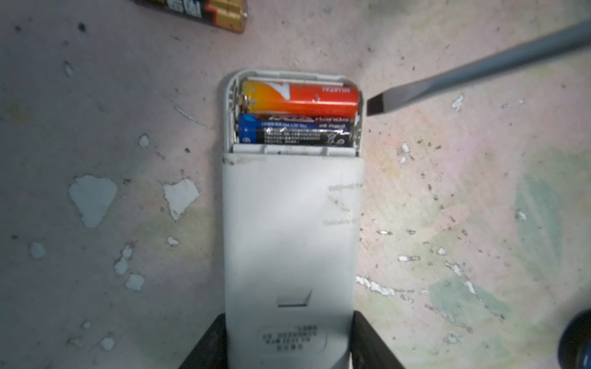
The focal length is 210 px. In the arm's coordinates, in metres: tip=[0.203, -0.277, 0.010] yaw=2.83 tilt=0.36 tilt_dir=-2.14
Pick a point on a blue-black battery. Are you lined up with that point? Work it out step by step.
Blue-black battery: at (261, 128)
Going straight down, the gripper lands at: (285, 321)
Offset right in the image ≈ -0.009 m
Offset up in the image ≈ 0.078 m
Image right, in the arm's axes = (cos(yaw), sin(yaw)) = (cos(2.83), sin(2.83)) = (-0.952, 0.307)
Image up, in the arm's axes = (-sin(yaw), cos(yaw)) = (-0.307, -0.952)
Move = offset right * image right + offset up * image up = -0.009 * (-0.952, 0.307) + 0.078 * (-0.307, -0.952) = (-0.015, -0.077) m
Goal = tip + move = (0.203, -0.277) + (-0.015, -0.077) = (0.188, -0.354) m
Distance to move = sqrt((-0.015)^2 + (-0.077)^2) = 0.078 m
Lined up (within 0.02 m)? 0.078 >= 0.02, so no
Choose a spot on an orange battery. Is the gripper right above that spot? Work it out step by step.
Orange battery: at (267, 97)
Going straight down, the gripper lands at: (285, 321)
Offset right in the image ≈ -0.007 m
Offset up in the image ≈ 0.087 m
Image right, in the arm's axes = (cos(yaw), sin(yaw)) = (cos(2.83), sin(2.83)) = (-0.952, 0.307)
Image up, in the arm's axes = (-sin(yaw), cos(yaw)) = (-0.307, -0.952)
Move = offset right * image right + offset up * image up = -0.007 * (-0.952, 0.307) + 0.087 * (-0.307, -0.952) = (-0.020, -0.085) m
Goal = tip + move = (0.203, -0.277) + (-0.020, -0.085) = (0.183, -0.362) m
Distance to move = sqrt((-0.020)^2 + (-0.085)^2) = 0.087 m
Lined up (within 0.02 m)? 0.087 >= 0.02, so no
